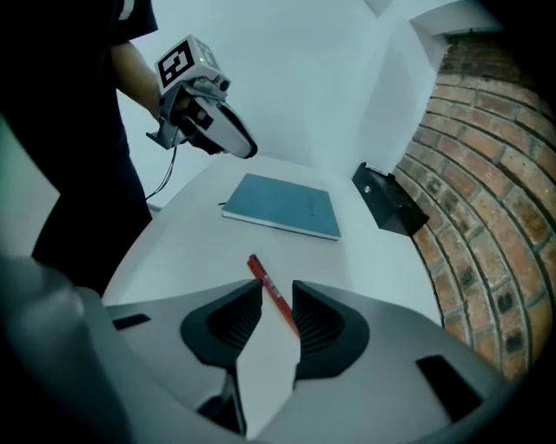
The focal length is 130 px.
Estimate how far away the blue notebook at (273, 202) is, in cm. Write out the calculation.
Real size ~ 20.9 cm
Edge pixels: (233, 194), (334, 216)
Size in the image = sqrt((334 - 233)**2 + (216 - 194)**2) = 103 px
Depth = focal length * real size / size in the image = 130 * 20.9 / 103 = 26.4 cm
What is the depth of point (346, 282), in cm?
17.2
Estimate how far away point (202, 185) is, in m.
0.269
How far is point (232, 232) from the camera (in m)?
0.200
